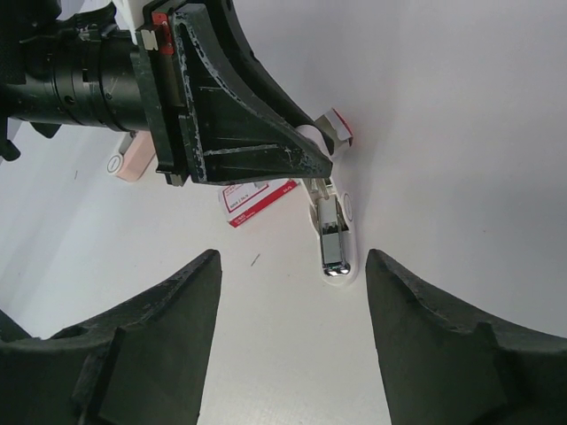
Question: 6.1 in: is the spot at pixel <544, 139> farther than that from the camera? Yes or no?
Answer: yes

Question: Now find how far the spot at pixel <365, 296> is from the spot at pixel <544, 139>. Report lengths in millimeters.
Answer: 150 mm

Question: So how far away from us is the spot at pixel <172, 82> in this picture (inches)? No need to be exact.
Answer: About 8 in.

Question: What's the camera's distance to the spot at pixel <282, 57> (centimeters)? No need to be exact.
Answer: Somewhere near 38 cm.

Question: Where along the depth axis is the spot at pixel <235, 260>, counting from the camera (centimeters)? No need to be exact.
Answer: The spot at pixel <235, 260> sits about 33 cm away.

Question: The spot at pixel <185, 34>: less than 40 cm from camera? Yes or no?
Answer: yes

